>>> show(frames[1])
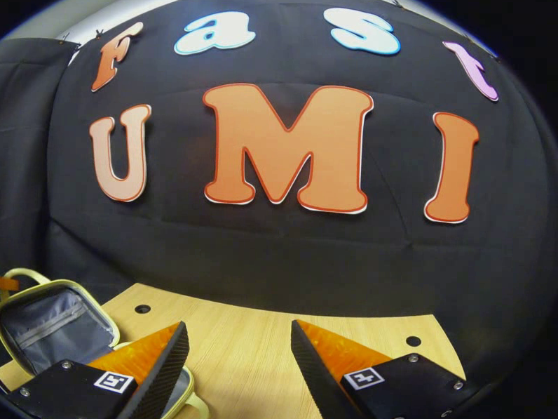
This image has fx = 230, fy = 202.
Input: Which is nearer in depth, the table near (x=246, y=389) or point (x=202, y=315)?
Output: the table near (x=246, y=389)
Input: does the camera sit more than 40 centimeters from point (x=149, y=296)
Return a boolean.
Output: true
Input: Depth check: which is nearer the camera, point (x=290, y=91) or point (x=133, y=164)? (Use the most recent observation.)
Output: point (x=290, y=91)
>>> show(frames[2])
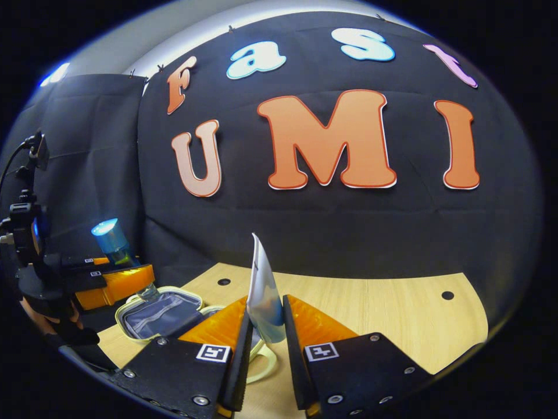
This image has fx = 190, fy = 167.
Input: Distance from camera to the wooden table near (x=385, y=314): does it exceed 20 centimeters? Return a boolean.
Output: true
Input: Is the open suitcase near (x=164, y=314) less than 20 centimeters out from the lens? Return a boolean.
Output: false
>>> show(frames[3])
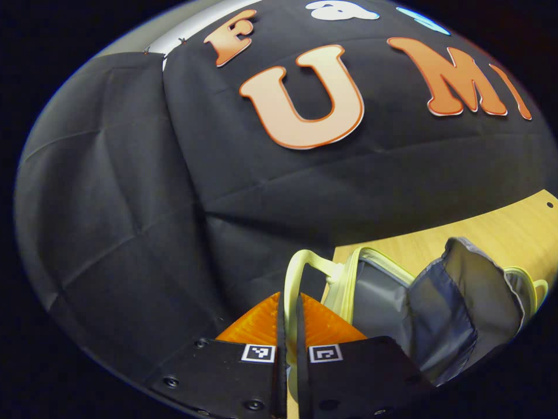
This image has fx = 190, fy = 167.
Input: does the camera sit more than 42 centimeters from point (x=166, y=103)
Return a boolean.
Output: true
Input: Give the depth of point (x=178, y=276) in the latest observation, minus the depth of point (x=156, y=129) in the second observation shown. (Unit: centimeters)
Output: -23.3 centimeters
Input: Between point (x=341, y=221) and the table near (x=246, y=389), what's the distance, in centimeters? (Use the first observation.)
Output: 48.3 centimeters
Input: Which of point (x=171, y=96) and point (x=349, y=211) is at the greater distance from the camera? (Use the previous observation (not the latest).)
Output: point (x=171, y=96)
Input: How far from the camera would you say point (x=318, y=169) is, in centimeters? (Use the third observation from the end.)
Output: 46.9 centimeters
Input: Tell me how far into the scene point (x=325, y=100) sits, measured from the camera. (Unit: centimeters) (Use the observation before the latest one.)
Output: 42.9 centimeters
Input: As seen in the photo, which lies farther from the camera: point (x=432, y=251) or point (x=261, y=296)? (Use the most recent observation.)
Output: point (x=261, y=296)
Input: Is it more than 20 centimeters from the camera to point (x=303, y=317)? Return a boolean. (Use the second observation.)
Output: false
